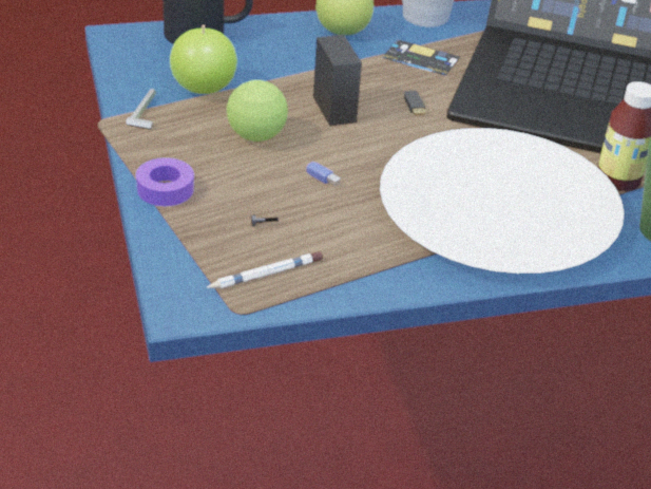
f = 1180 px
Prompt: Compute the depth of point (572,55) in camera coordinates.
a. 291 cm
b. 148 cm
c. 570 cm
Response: b. 148 cm

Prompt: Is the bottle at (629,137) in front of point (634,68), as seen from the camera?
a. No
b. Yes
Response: b. Yes

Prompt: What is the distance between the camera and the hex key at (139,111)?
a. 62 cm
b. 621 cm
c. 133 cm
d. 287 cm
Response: c. 133 cm

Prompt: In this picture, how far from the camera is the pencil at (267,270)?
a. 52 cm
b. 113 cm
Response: b. 113 cm

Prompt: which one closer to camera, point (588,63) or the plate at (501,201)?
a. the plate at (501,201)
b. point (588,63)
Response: a. the plate at (501,201)

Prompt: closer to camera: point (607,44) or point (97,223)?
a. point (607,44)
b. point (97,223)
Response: a. point (607,44)

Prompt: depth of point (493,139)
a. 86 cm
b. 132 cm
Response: b. 132 cm

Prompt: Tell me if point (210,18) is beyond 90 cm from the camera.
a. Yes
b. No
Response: a. Yes

